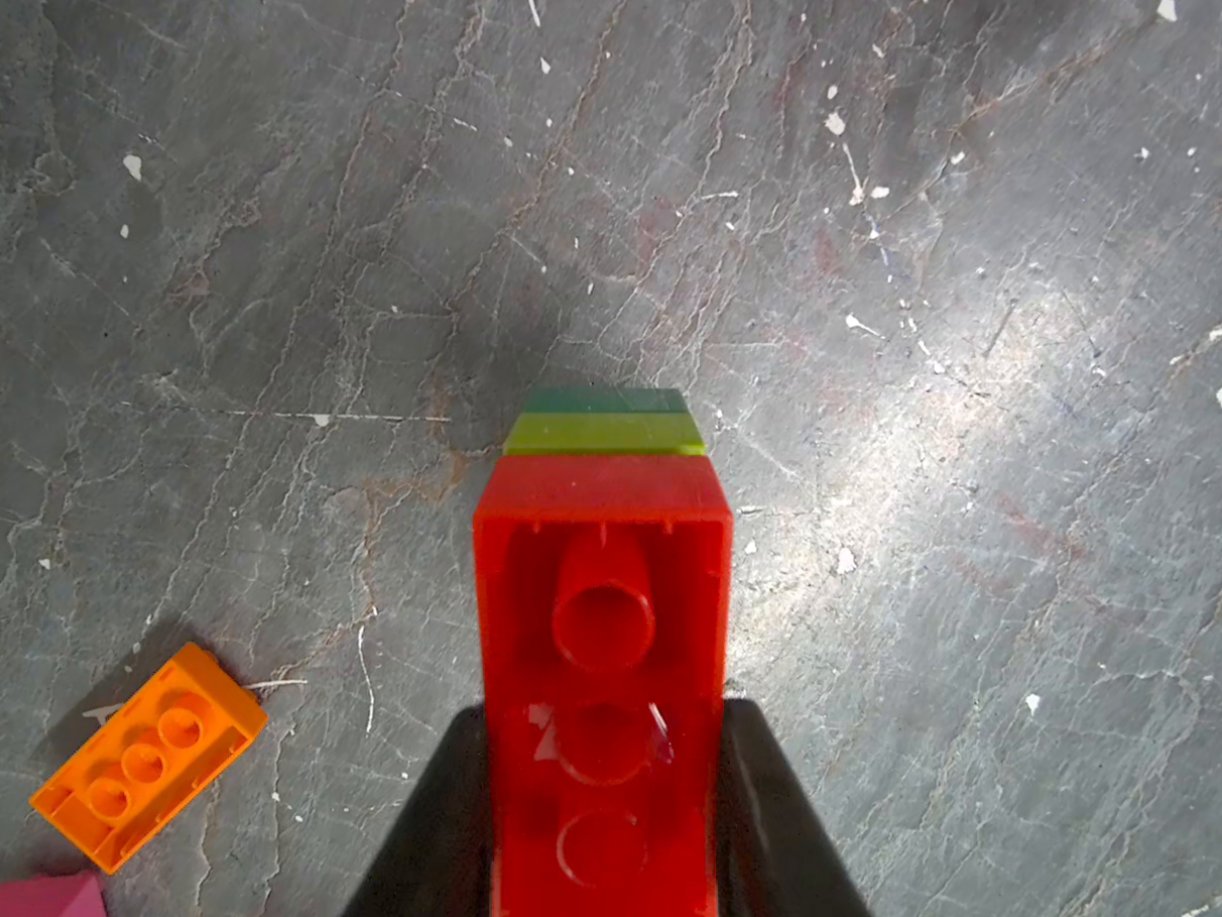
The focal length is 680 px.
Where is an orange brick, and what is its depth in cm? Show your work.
Pixel: (187, 720)
Endpoints: (70, 840), (232, 678)
Apparent span = √((232 - 70)² + (840 - 678)²) = 229 px
Physical span ≈ 6.8 cm
Distance from the camera = focal length · physical span / apparent span = 680 · 6.8 / 229 = 20.2 cm
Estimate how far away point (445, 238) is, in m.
0.178
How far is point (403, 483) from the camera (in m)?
0.190
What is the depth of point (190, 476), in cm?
19.1
